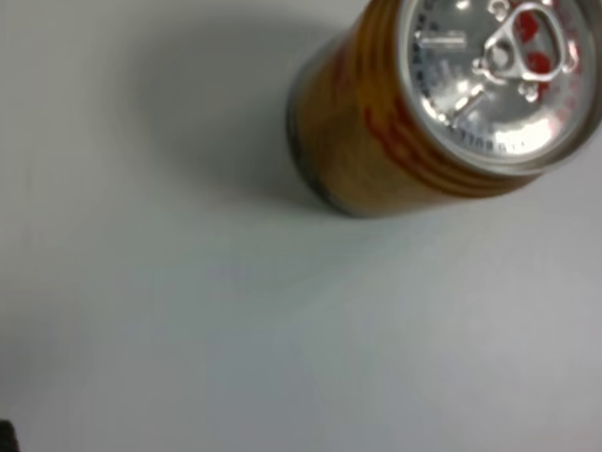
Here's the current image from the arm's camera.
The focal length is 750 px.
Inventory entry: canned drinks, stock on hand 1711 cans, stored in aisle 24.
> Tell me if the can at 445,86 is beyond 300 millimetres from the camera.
No.
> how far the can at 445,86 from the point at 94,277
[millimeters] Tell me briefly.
Best guess: 122 millimetres.
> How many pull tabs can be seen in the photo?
One
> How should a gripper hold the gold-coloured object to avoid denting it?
Gently, around its sides
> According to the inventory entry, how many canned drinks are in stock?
There are 1711 cans in stock.
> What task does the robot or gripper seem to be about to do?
Picking up a drink can
